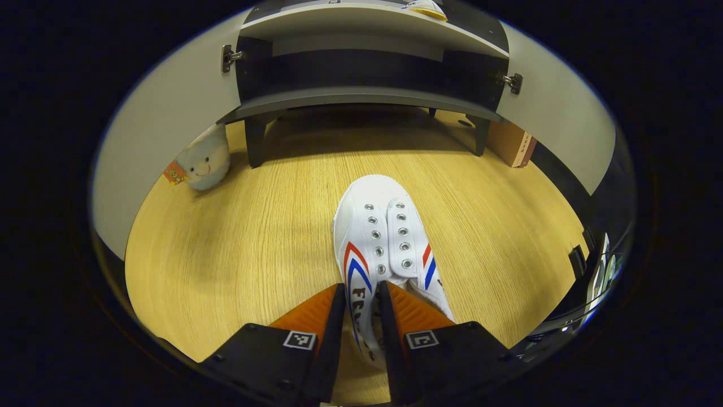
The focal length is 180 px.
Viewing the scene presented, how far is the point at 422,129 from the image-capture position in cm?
39.4

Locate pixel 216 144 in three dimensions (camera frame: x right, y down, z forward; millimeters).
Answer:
(-225, -106, 198)

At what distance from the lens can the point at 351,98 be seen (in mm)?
200

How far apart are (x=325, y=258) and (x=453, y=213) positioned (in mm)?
179

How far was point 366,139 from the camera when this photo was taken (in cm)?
34.0

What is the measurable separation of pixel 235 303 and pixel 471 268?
0.271m

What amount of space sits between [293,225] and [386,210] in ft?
0.374

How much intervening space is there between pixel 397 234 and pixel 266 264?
144mm

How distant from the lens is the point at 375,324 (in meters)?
0.114

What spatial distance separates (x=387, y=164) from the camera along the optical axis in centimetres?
28.8

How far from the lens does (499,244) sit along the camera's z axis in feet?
0.631

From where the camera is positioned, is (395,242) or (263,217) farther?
(263,217)

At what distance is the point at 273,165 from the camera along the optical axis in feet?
0.920

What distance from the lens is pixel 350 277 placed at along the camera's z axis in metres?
0.134

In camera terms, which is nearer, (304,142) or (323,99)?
(323,99)

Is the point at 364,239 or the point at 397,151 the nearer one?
the point at 364,239

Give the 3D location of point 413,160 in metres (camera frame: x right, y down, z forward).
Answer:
(0.091, -0.089, 0.299)

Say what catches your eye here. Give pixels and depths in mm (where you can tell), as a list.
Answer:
- plush toy (203, 161)
- wooden floor (226, 243): 179 mm
- white shoe (384, 237): 152 mm
- box (511, 147)
